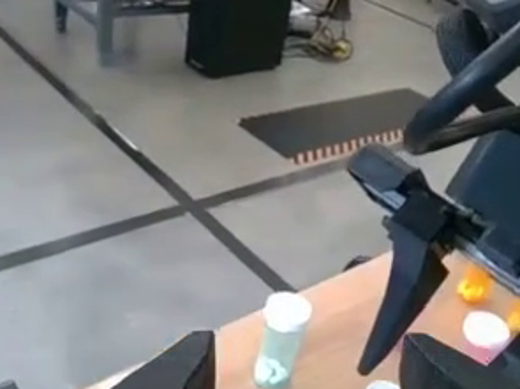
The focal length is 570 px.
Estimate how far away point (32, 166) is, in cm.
232.6
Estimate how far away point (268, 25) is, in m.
3.410
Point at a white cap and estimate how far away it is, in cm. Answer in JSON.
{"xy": [288, 308], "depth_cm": 32.8}
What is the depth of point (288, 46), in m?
4.012
